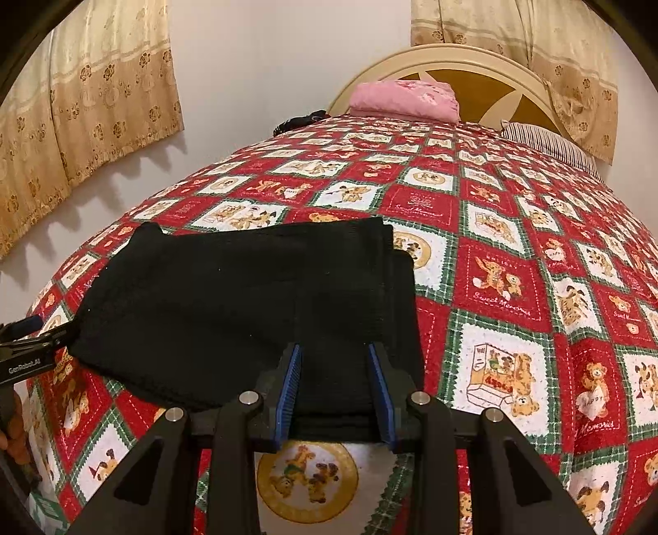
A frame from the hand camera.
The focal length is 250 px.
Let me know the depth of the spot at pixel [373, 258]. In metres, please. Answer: 0.153 metres
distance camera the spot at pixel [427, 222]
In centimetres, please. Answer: 24.9 centimetres
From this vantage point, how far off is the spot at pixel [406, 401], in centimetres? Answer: 7.5 centimetres
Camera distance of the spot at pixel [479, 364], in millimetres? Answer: 135 millimetres
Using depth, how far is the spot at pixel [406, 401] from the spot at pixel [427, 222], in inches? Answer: 8.5 inches
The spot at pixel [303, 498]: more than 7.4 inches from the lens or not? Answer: no
